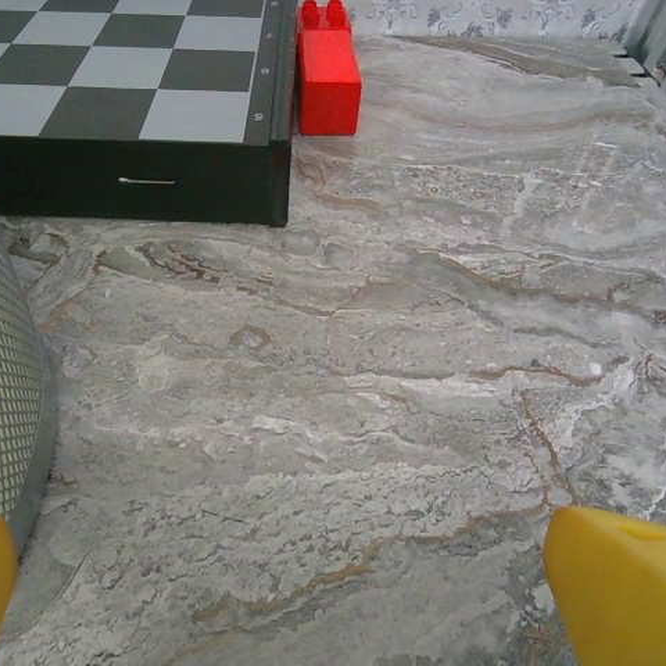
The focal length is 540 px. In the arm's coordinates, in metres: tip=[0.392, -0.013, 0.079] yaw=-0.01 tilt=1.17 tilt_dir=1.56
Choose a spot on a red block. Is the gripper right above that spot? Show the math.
Red block: at (329, 65)
Where the gripper would land: (277, 628)
Offset right in the picture ≈ 0.030 m
Offset up in the picture ≈ 0.247 m
Picture right, in the arm's axes = (cos(yaw), sin(yaw)) = (cos(-0.01), sin(-0.01)) = (1.000, -0.010)
Picture up, in the arm's axes = (-sin(yaw), cos(yaw)) = (0.010, 1.000)
Move = offset right × picture right + offset up × picture up = 0.030 × (1.000, -0.010) + 0.247 × (0.010, 1.000) = (0.032, 0.247) m
Target = tip + move = (0.392, -0.013) + (0.032, 0.247) = (0.424, 0.234) m
Distance to move = √(0.032² + 0.247²) = 0.249 m
Lined up (within 0.02 m)? 0.249 ≥ 0.02, so no
